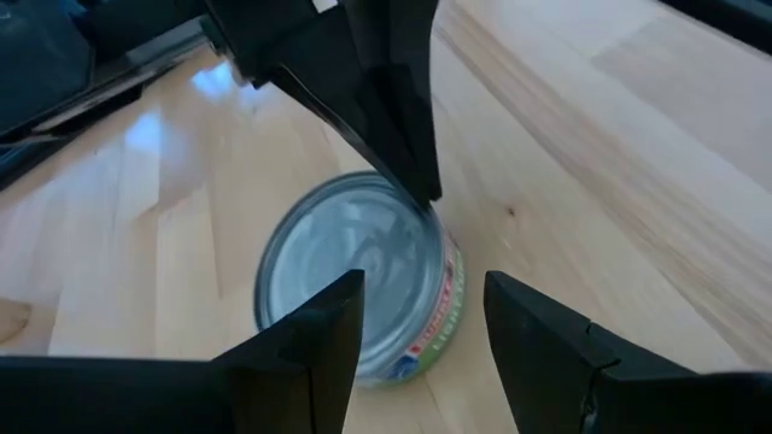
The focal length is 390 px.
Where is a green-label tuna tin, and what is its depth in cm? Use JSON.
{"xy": [352, 227], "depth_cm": 15.7}
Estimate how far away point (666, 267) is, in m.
0.137
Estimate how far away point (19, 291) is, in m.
0.311
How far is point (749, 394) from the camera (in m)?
0.034
